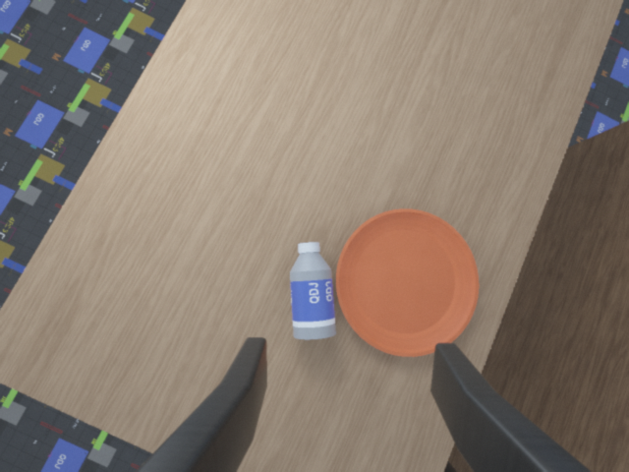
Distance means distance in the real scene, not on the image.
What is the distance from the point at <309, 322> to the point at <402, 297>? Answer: 6.0 inches
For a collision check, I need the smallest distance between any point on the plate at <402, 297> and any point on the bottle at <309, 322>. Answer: 0.3 inches
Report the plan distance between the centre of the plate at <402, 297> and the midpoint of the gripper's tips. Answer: 6.0 inches
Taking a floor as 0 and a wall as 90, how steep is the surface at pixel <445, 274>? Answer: 0°
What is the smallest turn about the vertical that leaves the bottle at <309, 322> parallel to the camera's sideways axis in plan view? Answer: 86°
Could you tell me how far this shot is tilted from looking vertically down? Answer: 8°
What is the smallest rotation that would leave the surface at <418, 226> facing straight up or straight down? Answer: 23°
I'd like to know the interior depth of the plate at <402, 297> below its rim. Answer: 0.6 inches
